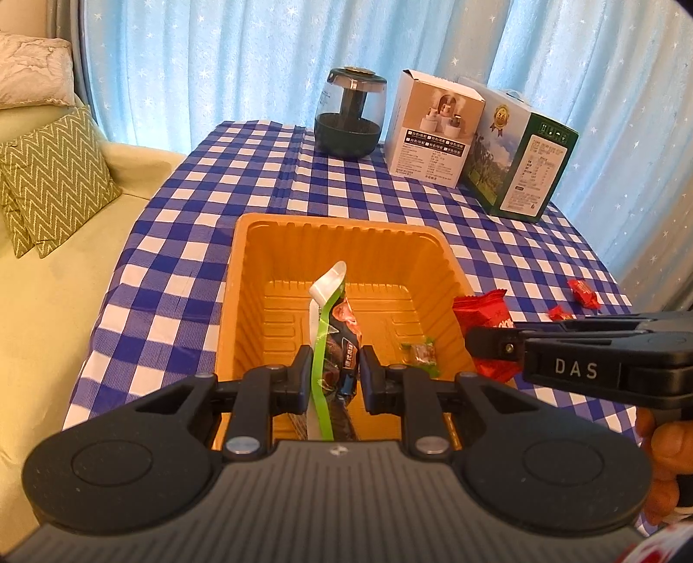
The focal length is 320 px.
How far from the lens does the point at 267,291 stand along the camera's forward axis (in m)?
0.318

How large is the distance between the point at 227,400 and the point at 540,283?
46.7 cm

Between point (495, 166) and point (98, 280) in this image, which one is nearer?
point (495, 166)

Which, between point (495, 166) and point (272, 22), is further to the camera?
point (272, 22)

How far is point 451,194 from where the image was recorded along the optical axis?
55.5 centimetres

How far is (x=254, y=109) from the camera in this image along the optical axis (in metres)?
0.848

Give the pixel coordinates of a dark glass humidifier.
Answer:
(350, 113)

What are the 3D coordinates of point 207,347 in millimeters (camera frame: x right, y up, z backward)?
(-114, -64, -262)

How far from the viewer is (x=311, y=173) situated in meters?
0.508

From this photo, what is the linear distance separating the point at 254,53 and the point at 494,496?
3.199ft

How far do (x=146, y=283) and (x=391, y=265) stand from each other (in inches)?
10.21

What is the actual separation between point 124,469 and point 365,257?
0.994 feet

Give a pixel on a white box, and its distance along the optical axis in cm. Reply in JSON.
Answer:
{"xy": [433, 129], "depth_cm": 50.0}

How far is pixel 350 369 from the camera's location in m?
0.145

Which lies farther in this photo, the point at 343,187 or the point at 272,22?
the point at 272,22

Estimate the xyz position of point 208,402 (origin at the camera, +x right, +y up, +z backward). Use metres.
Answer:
(-0.036, -0.036, -0.081)

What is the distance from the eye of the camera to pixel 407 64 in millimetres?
712

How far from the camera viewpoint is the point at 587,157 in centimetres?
67.8

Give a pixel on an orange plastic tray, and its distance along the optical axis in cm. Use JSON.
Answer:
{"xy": [243, 277], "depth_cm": 24.9}

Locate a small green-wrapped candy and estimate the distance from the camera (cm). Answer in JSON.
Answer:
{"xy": [420, 353], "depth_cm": 28.0}

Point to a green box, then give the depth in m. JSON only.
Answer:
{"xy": [519, 156], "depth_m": 0.442}

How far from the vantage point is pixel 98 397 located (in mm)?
199
